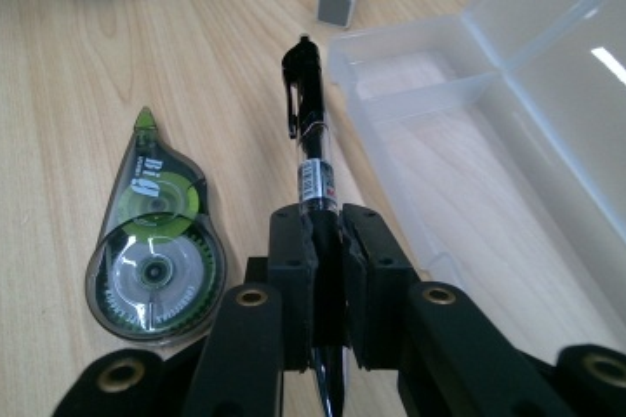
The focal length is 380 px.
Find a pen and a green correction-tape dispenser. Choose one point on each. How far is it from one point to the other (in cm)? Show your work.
Pen: pixel (313, 125), depth ≈ 12.9 cm
Green correction-tape dispenser: pixel (155, 277), depth ≈ 13.3 cm
Difference across the image ≈ 7.6 cm
Depth difference = 13.3 − 12.9 = 0.4 cm
Distance = √(difference across the image² + depth difference²) = √(7.6² + 0.4²) = 7.6 cm
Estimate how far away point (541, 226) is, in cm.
16.4
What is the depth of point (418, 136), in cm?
18.2
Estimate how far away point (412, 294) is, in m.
0.071
